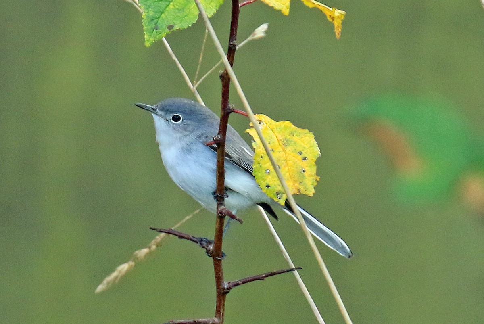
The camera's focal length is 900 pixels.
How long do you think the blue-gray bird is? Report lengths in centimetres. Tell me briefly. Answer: Around 12.5 cm long.
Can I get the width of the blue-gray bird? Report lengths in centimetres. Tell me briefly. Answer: Something like 3.6 cm.
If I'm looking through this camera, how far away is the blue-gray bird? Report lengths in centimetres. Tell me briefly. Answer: The camera is 42.2 cm from the blue-gray bird.
